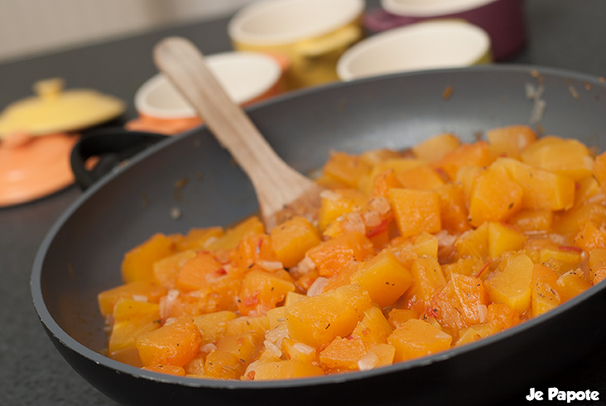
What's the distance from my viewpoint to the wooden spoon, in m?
0.722 m.
